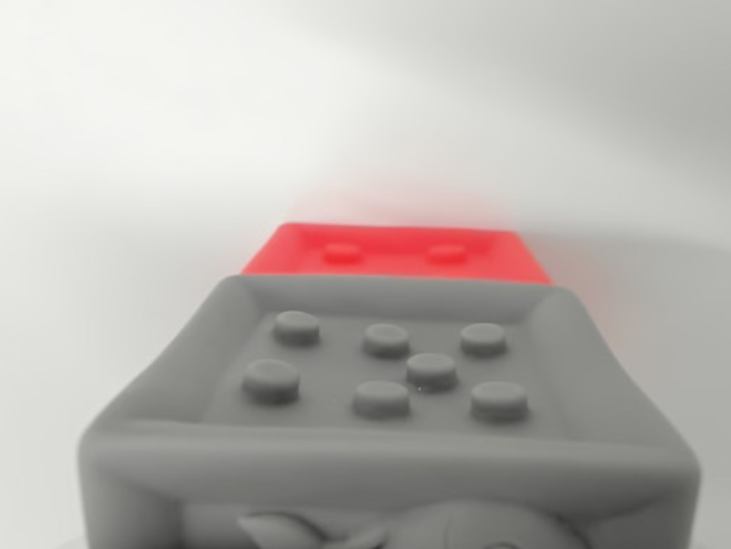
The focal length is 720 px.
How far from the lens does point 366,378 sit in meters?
0.084

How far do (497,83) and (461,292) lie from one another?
0.222ft

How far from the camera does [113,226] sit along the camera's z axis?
0.167 m

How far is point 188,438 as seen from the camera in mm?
67

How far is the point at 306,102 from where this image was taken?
0.157m

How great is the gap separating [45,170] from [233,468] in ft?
0.399

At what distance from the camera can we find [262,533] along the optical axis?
6.8 centimetres

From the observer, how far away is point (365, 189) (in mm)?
161

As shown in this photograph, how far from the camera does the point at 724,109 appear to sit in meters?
0.152

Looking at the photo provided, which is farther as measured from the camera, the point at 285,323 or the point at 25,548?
the point at 25,548

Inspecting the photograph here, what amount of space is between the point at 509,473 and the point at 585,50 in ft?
0.368

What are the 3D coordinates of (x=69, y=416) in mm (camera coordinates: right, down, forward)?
(-72, 35, 181)

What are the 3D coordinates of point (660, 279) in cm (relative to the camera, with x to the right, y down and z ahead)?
(6.7, 0.1, 16.2)

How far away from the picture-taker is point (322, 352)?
90mm

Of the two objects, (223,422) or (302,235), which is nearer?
(223,422)

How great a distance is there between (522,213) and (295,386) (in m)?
0.096

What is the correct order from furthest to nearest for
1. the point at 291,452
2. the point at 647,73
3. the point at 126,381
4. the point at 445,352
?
1. the point at 126,381
2. the point at 647,73
3. the point at 445,352
4. the point at 291,452

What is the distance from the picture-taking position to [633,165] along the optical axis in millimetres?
156

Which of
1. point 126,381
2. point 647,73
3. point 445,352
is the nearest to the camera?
point 445,352

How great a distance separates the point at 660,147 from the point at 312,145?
75mm

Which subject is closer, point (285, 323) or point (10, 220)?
point (285, 323)

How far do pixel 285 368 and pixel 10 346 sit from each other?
12.3 cm

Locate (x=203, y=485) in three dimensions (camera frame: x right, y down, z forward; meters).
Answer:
(-0.015, 0.019, 0.067)
